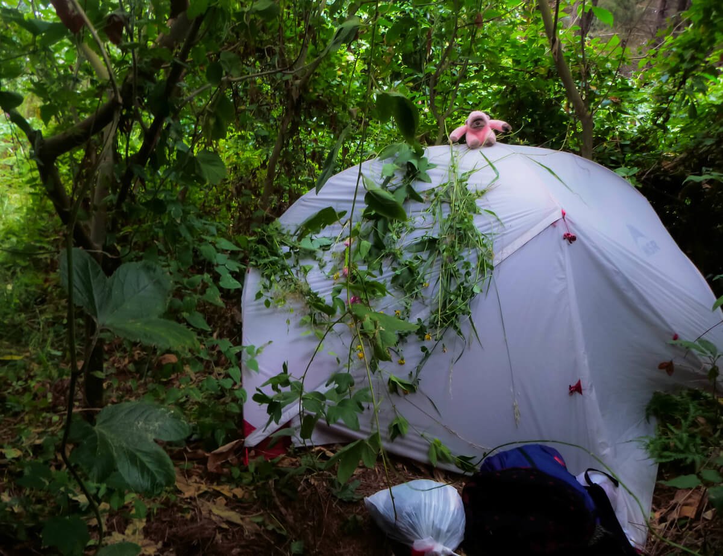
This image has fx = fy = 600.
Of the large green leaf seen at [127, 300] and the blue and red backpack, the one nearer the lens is the large green leaf.
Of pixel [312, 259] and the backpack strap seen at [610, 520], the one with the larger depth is pixel [312, 259].
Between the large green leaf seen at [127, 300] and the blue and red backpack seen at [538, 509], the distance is 1.14 meters.
